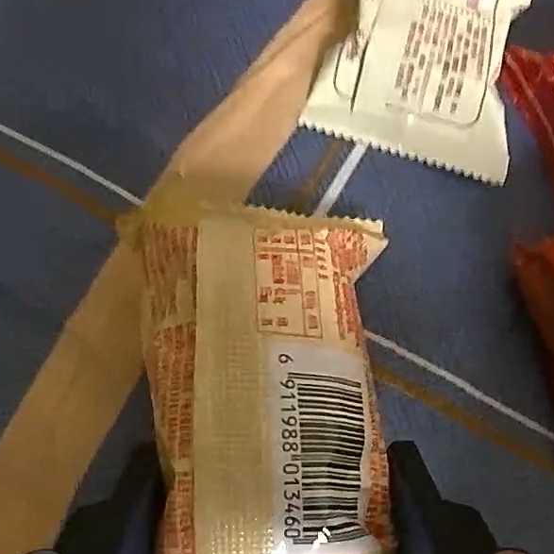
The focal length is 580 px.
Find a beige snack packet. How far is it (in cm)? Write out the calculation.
Pixel: (259, 373)
Edge pixels: (153, 409), (375, 397)
Size in the image = sqrt((375 - 153)**2 + (409 - 397)**2) = 222 px
Actual size ~ 4.4 cm
Distance = focal length * actual size / size in the image = 580 * 4.4 / 222 = 11.5 cm
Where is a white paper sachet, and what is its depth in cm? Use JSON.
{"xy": [411, 87], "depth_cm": 16.6}
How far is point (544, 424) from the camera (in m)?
0.151
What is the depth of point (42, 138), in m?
0.170
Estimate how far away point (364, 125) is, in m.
0.172
